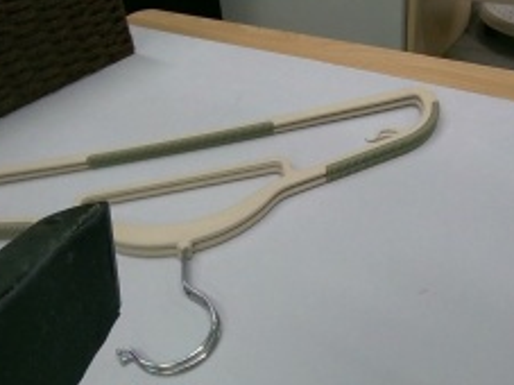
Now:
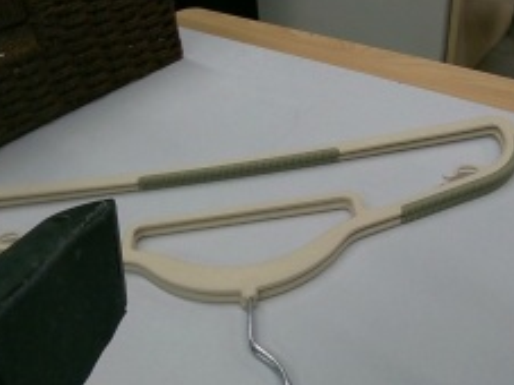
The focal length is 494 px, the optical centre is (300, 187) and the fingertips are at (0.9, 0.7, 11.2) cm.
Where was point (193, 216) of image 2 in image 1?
[136, 185]
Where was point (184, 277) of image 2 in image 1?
[127, 236]
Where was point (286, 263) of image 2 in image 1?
[219, 219]
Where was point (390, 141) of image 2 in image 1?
[320, 113]
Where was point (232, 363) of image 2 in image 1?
[166, 304]
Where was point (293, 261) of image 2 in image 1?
[225, 217]
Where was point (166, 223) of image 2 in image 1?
[112, 193]
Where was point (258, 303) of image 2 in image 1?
[193, 254]
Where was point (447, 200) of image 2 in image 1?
[367, 159]
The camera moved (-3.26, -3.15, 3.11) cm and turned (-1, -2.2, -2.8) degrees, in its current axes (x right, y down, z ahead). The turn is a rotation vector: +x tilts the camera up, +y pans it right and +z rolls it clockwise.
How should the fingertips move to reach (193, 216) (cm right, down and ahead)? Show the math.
Same point in image 1: (136, 185)
Lens distortion: small
With the camera's turn undone = (136, 185) rotated by (1, 2.2, 2.8) degrees = (157, 169)
Disparity in y = 169 - 216 = -47 px
Pixels from centre = 169 - 187 = -18 px
Depth = (focal length * move down - pixels from centre * move ahead) / disparity = (494 * (-3.15) - (-18) * 3.11) / (-47) = (-1556.1 - (-55.98)) / (-47) = -1500.12 / (-47) = 31.9 cm
Right of the camera = (x - centre x) * depth / focal length = (193 - 300) * 31.9 / 494 = -6.9 cm
Down from the camera = (y - centre y) * depth / focal length = (216 - 187) * 31.9 / 494 = 1.9 cm
Offset = (right, down, depth) - fingertips = (-6.9, 1.9, 31.9) - (0.9, 0.7, 11.2) = (-7.8, 1.2, 20.7) cm
Would closing now pinch that exact spot? no
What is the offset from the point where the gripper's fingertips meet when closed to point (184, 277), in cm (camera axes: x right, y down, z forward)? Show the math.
Same point in image 1: (127, 236)
Lens distortion: small
With the camera's turn undone = (127, 236) rotated by (1, 2.2, 2.8) degrees = (146, 219)
Disparity in y = 219 - 277 = -58 px
Pixels from centre = 219 - 187 = 32 px
Depth = (focal length * move down - pixels from centre * move ahead) / disparity = (494 * (-3.15) - 32 * 3.11) / (-58) = (-1556.1 - 99.52) / (-58) = -1655.62 / (-58) = 28.5 cm
Right of the camera = (x - centre x) * depth / focal length = (184 - 300) * 28.5 / 494 = -6.7 cm
Down from the camera = (y - centre y) * depth / focal length = (277 - 187) * 28.5 / 494 = 5.2 cm
Offset = (right, down, depth) - fingertips = (-6.7, 5.2, 28.5) - (0.9, 0.7, 11.2) = (-7.6, 4.5, 17.3) cm
Would closing now pinch that exact spot? no
